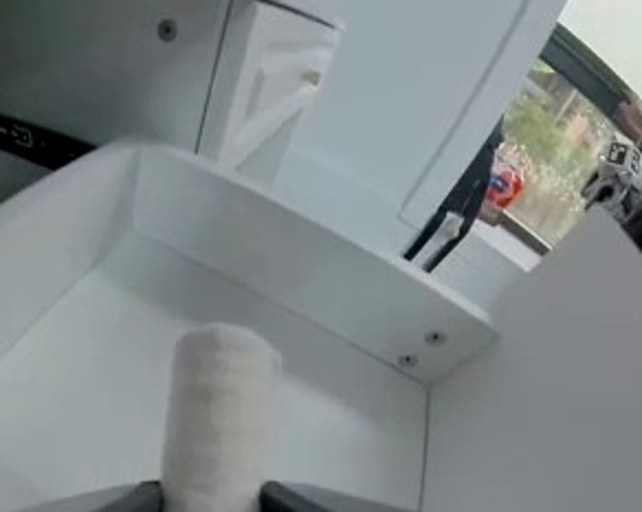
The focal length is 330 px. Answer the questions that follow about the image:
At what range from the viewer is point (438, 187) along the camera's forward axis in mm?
1106

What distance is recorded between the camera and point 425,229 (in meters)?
1.194

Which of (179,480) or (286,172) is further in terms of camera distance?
(286,172)

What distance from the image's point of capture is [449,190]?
1107 mm

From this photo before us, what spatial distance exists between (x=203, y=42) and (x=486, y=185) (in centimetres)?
112.1

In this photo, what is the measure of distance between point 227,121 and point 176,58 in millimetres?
60

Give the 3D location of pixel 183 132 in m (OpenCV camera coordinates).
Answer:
(-0.102, -0.101, 0.245)

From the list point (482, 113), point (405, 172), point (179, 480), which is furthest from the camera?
point (405, 172)

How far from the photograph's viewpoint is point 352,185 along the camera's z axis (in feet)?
3.759

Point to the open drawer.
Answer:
(3, 409)

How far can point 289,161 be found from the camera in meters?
1.123

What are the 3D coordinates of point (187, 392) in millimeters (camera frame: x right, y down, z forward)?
(-42, 45, 96)

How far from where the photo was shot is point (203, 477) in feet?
0.276

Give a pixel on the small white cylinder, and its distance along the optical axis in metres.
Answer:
(220, 418), 0.094 metres

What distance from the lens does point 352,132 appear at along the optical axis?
1048mm

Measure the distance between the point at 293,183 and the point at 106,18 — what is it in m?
0.972

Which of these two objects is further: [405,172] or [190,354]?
[405,172]

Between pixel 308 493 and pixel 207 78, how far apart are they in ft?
0.840

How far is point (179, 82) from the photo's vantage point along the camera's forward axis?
225mm
